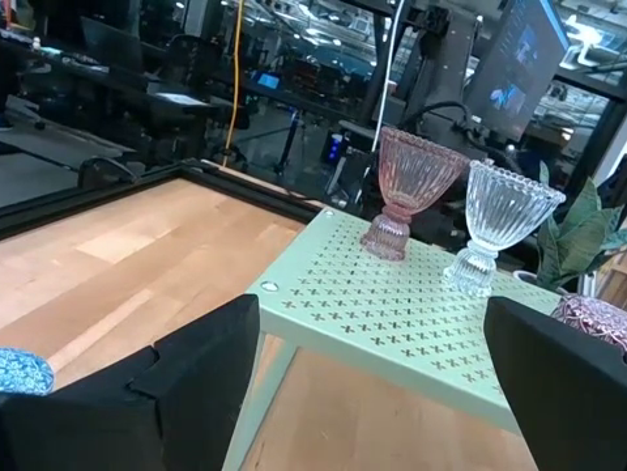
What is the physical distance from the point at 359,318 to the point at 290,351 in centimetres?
20.3

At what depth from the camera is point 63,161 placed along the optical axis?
9.758 feet

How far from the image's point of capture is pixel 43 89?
11.129 feet

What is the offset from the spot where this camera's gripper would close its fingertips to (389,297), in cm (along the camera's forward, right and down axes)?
(15.2, 3.3, 1.8)

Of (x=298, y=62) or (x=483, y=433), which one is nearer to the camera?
(x=483, y=433)

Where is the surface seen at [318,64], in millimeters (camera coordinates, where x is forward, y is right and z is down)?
(2916, 33, -1171)

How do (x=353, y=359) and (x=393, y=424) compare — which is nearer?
(x=353, y=359)

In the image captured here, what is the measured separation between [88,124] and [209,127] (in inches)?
62.92

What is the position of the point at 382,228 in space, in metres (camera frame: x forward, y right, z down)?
(0.319, 0.052, -0.005)

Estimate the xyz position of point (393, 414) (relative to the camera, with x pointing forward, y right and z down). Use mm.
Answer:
(374, 72, 160)

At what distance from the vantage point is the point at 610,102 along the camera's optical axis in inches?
97.54

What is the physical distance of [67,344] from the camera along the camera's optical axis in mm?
328

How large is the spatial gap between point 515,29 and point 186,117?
5.490 feet

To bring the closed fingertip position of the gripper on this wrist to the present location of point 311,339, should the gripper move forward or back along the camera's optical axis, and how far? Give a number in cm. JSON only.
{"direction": "forward", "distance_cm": 9.3}

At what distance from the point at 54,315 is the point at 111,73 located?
6.513ft

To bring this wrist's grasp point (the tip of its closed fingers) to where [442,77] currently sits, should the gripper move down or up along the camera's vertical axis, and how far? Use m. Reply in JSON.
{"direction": "up", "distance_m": 0.237}

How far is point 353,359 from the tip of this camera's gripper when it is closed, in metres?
0.10

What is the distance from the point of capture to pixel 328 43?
113.53 inches

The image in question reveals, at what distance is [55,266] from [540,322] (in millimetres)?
442

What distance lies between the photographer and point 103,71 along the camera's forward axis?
1.97 meters

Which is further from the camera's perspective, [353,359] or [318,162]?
[318,162]

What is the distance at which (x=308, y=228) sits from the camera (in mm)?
332

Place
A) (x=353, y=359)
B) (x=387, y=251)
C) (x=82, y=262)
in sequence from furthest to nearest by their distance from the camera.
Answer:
(x=82, y=262)
(x=387, y=251)
(x=353, y=359)

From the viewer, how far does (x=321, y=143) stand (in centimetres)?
299.4

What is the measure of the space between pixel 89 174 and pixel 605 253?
0.75m

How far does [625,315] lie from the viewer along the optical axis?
23.7cm

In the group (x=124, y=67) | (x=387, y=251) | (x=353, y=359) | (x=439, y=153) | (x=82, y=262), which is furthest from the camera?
(x=124, y=67)
